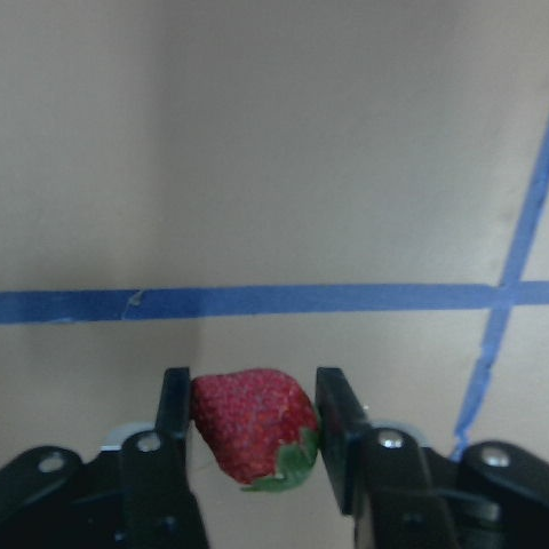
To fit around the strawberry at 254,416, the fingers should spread 3.2 centimetres.
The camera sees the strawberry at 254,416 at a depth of 14.4 centimetres.
